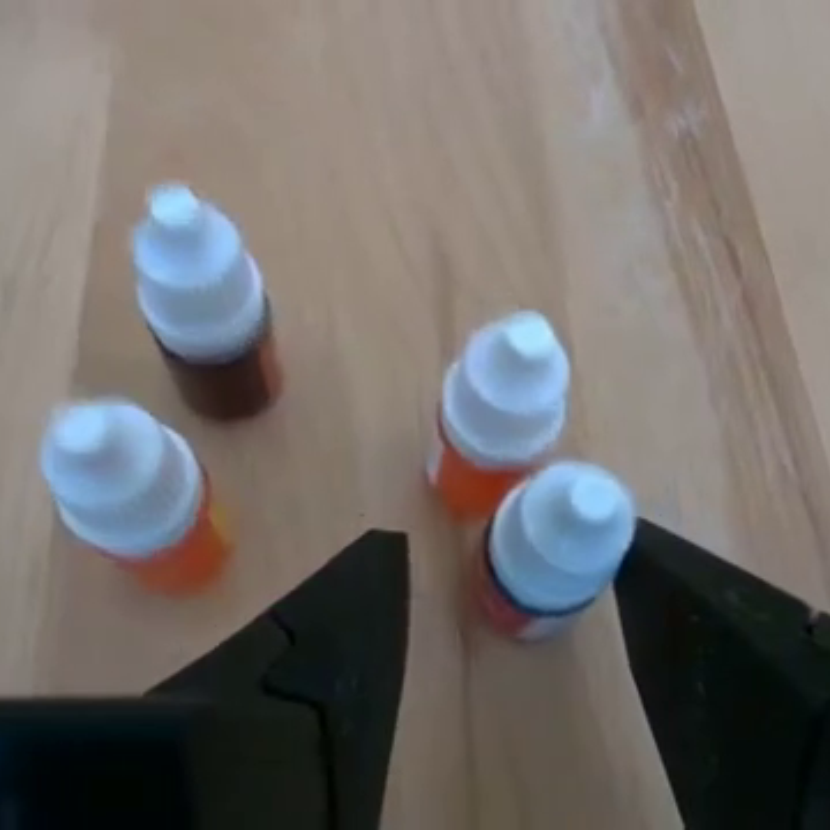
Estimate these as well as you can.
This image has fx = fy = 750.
Prompt: After rotating the image 180 degrees, is the white cap at (568, 515) on the right or left of the small bottle at (199, 280)?
Response: left

Prompt: Ranking the objects by how close they appear to the image's bottom edge, closest first, does the white cap at (568, 515) rank above the small bottle at (199, 280)?
Response: yes

Prompt: If the arm carries something sideways from the white cap at (568, 515) to the small bottle at (199, 280), which direction does it move across the picture, left or right?
Response: left

Prompt: Were the photo printed and hung upside down on a wall, which of the white cap at (568, 515) or the small bottle at (199, 280) would be seen nearer the ceiling?
Response: the white cap

